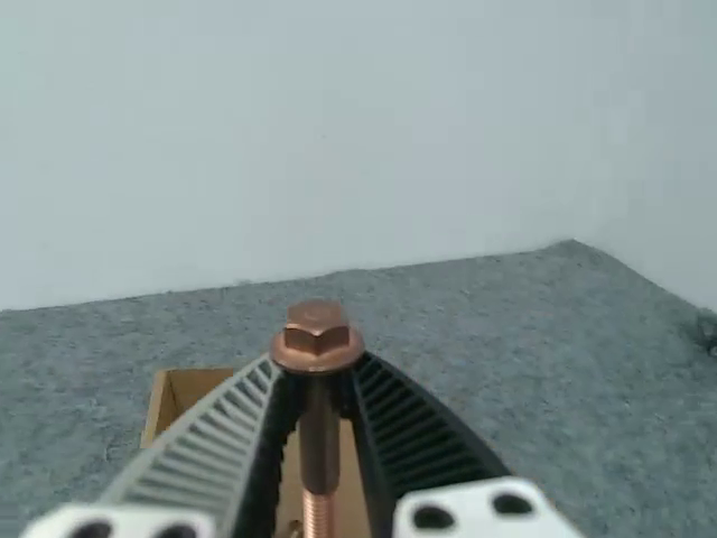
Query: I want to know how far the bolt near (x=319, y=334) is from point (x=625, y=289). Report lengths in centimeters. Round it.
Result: 64 cm.
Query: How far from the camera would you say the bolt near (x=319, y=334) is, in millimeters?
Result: 114 mm.
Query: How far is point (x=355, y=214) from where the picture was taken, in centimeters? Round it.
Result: 59 cm.
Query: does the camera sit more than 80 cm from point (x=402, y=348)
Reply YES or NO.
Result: NO.
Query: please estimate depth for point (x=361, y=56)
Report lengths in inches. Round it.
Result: 20 in.
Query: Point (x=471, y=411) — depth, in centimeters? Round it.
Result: 43 cm.
